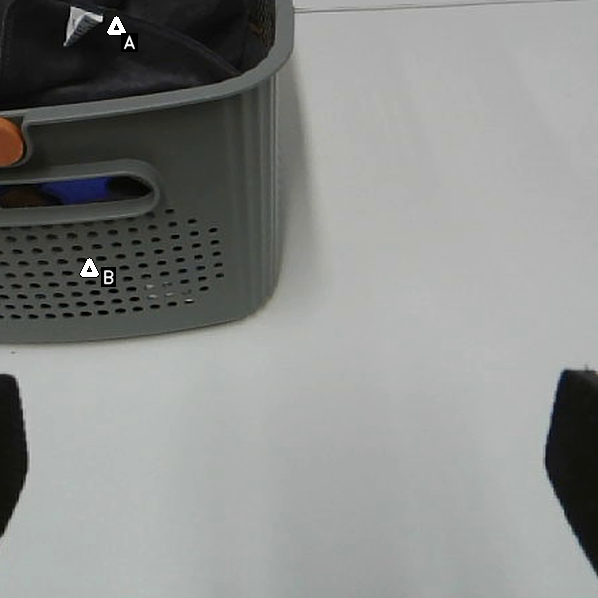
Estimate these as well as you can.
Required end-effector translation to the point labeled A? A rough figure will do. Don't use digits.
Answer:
left one hundred thirteen millimetres; up fifty millimetres; forward three hundred ninety-one millimetres
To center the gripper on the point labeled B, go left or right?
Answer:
left
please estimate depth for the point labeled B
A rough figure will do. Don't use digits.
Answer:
three hundred sixty-two millimetres
